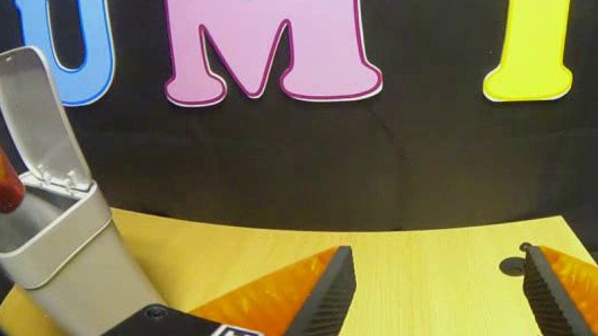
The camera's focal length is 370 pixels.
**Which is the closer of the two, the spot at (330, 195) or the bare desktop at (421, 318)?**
the bare desktop at (421, 318)

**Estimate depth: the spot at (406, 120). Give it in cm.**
53.0cm

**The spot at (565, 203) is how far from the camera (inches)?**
22.7in

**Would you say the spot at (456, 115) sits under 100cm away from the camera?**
yes

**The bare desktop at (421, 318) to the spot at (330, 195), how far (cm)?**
28.9cm

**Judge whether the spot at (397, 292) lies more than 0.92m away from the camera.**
no

